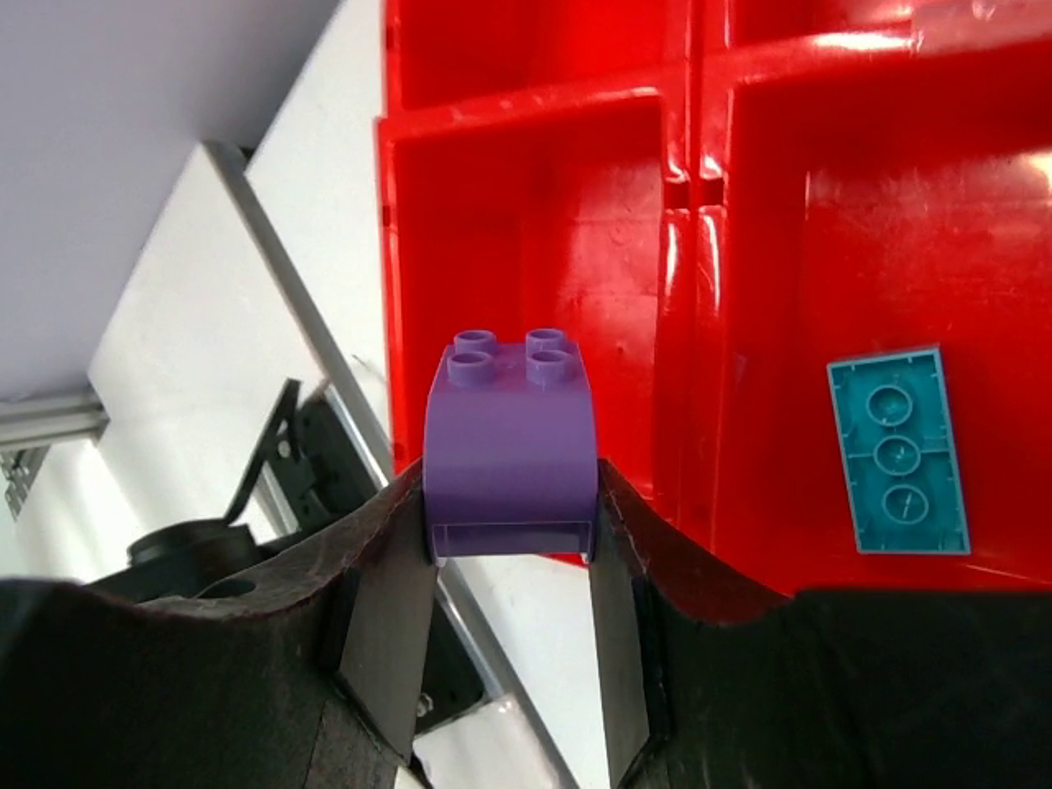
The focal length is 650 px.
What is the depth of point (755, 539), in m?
0.211
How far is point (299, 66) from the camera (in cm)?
41.6
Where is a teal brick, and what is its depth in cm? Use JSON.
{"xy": [899, 452], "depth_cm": 20.0}
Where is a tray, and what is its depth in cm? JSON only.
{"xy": [543, 198], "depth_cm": 27.7}
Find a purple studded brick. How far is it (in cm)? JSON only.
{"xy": [512, 434], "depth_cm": 12.5}
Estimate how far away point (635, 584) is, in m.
0.077
